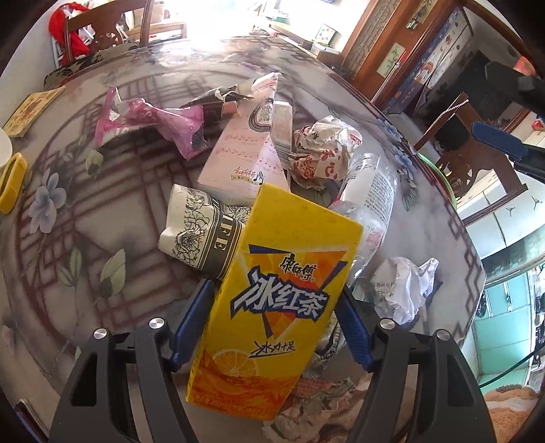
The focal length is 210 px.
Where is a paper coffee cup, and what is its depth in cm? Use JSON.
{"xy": [201, 232], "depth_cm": 12.4}
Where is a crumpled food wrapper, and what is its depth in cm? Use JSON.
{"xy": [324, 153], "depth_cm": 17.5}
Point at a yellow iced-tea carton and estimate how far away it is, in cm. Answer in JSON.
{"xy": [273, 303], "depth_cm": 8.9}
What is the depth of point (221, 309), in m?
0.09
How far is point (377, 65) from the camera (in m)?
1.58
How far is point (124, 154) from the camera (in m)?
0.17
